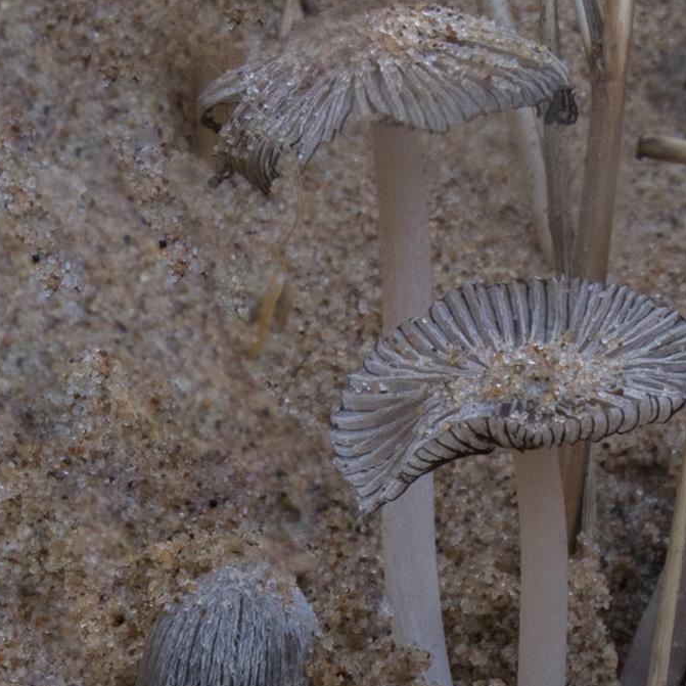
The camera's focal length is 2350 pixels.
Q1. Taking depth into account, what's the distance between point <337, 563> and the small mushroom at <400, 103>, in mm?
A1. Roughly 31 mm in a straight line.

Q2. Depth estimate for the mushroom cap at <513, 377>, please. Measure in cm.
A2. I'd say 11.5 cm.

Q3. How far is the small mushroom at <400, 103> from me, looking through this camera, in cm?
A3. Roughly 11.6 cm from the viewpoint.

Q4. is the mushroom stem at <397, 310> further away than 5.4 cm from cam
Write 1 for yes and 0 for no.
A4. 1

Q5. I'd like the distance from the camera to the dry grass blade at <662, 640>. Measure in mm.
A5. Depth: 128 mm.

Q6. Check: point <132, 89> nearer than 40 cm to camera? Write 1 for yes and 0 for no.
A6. 1

